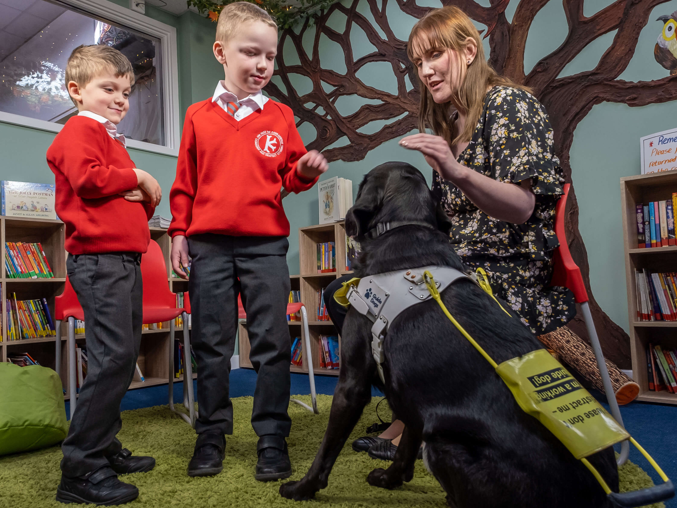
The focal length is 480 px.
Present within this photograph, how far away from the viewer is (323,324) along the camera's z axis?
3.88 m

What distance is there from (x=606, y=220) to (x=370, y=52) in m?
2.34

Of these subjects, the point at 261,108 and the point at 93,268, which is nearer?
the point at 93,268

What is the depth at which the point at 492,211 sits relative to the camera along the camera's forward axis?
1.25m

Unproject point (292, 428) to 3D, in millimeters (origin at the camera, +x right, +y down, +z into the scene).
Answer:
(-208, 788, 2121)

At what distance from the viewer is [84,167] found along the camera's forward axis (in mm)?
1407

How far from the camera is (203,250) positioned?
1.62 metres

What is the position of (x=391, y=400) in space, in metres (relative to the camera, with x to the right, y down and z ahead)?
(0.12, 0.34, 1.08)

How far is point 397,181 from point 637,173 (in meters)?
2.38

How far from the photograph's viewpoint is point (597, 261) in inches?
119

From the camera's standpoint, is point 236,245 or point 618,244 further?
point 618,244

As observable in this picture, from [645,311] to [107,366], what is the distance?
9.00 ft

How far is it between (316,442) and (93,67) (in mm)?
1562

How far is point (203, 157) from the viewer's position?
1659 millimetres

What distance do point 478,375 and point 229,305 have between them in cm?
99

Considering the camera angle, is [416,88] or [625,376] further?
[416,88]

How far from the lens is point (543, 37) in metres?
3.26

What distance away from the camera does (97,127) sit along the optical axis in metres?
1.52

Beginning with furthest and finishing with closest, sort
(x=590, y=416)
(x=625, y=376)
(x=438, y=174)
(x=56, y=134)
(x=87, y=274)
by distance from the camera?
(x=56, y=134)
(x=625, y=376)
(x=438, y=174)
(x=87, y=274)
(x=590, y=416)

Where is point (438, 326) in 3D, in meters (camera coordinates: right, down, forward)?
(0.21, 0.15, 0.98)

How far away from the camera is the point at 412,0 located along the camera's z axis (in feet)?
12.7

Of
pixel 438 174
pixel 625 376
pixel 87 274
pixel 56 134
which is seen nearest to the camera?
pixel 87 274

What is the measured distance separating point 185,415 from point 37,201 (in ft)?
6.61
